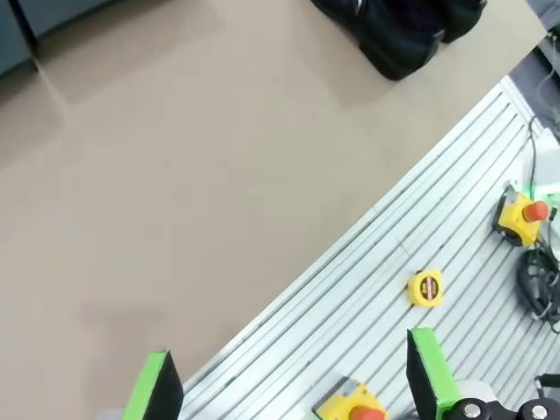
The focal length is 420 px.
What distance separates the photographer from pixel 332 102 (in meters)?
0.52

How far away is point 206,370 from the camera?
54.0cm

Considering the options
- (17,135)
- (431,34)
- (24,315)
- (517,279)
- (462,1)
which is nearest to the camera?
(24,315)

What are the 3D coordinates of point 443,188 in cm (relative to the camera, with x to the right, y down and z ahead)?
(29.4, -4.1, 72.3)

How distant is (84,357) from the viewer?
1.215ft

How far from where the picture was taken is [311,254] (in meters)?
0.47

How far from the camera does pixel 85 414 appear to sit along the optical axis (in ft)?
1.17

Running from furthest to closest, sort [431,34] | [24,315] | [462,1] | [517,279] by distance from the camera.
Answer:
[517,279] → [462,1] → [431,34] → [24,315]

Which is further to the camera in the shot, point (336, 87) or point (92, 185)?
point (336, 87)

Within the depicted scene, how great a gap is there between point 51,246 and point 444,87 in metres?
0.57

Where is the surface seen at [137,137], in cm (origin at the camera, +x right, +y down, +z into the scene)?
(-15.3, -7.9, 43.4)

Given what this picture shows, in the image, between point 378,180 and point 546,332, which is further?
point 546,332

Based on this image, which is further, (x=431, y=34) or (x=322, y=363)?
(x=322, y=363)

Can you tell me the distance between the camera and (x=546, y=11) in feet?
7.85

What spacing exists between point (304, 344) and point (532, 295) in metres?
0.48

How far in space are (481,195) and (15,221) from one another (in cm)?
75.9

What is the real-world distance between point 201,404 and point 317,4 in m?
0.58

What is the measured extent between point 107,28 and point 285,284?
14.49 inches

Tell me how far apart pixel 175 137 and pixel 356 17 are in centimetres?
27.8

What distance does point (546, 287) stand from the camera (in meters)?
0.73

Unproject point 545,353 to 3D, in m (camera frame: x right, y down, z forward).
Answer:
(0.561, 0.296, 0.732)

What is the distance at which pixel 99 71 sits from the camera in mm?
434

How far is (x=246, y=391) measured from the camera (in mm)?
548
